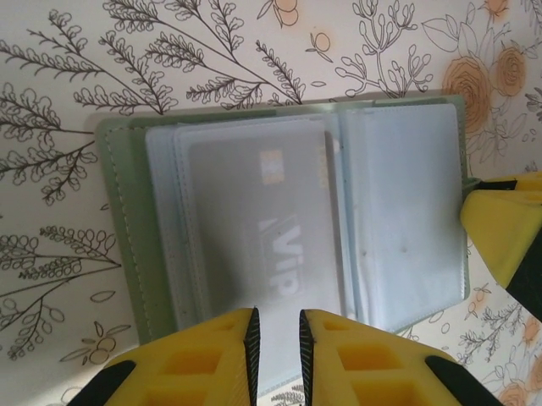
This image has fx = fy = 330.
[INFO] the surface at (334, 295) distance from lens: 5.0 inches.
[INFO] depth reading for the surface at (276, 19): 4.6 inches.
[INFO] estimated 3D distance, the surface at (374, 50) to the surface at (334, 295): 4.0 inches.
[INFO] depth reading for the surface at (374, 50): 5.4 inches.
